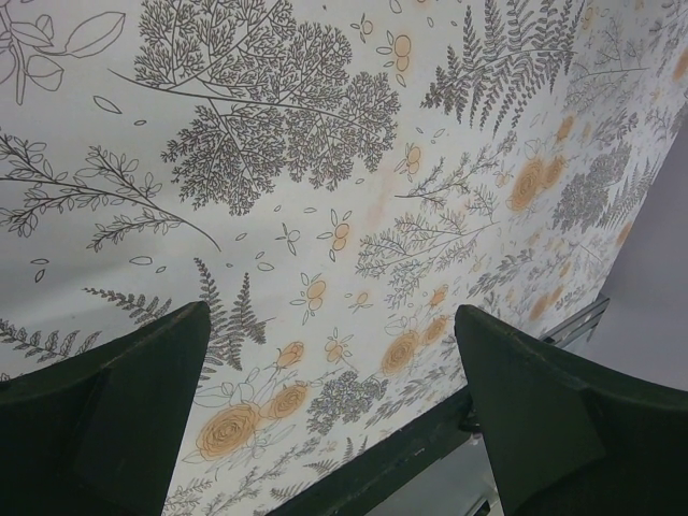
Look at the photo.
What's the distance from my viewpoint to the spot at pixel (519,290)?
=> ~44.2 cm.
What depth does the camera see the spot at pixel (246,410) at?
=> ~24.9 cm.
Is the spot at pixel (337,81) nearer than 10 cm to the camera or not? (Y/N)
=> N.
